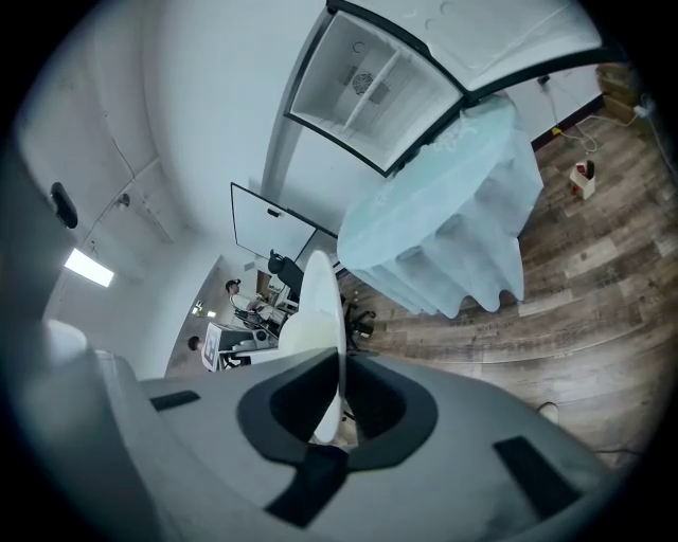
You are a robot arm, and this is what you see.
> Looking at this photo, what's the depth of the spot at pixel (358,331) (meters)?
1.374 m.
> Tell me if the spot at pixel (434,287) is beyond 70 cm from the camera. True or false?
False.
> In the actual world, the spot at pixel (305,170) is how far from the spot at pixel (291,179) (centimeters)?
17.7 cm.
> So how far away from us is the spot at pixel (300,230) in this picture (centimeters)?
150.2 cm.
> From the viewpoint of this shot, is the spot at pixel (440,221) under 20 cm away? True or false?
False.
